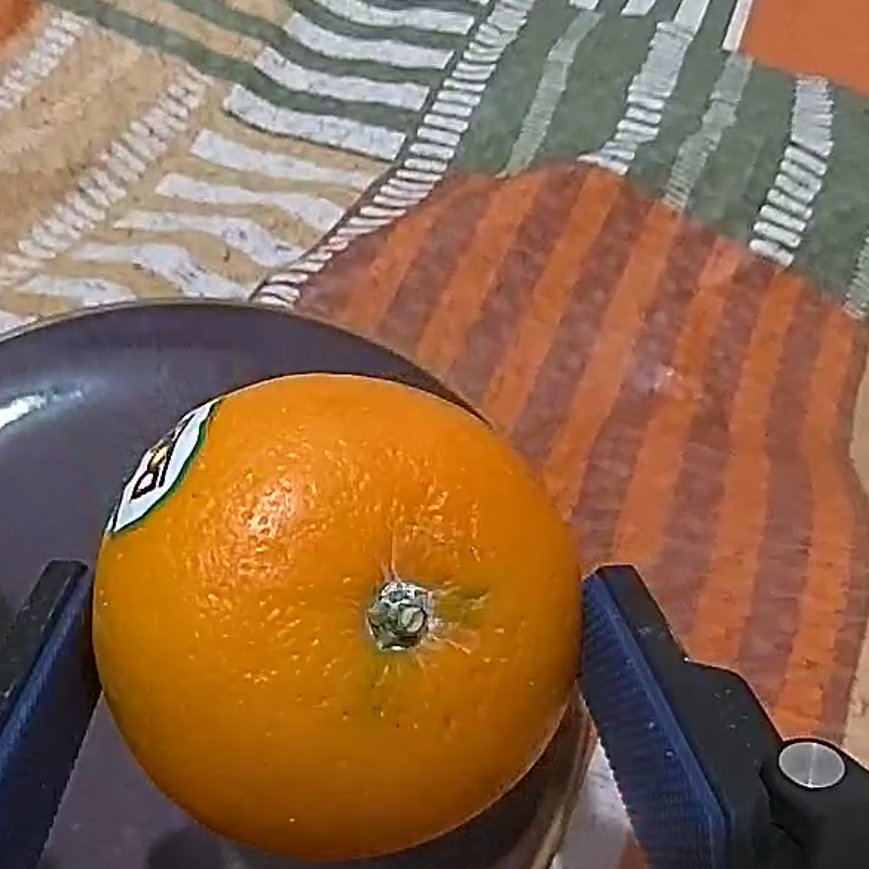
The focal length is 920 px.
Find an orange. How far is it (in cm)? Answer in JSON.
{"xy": [332, 571], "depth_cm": 9.5}
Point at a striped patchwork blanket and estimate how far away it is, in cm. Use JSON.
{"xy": [670, 141], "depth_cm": 29.5}
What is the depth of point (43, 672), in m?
0.091
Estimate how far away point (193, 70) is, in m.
0.358
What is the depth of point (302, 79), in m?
0.363
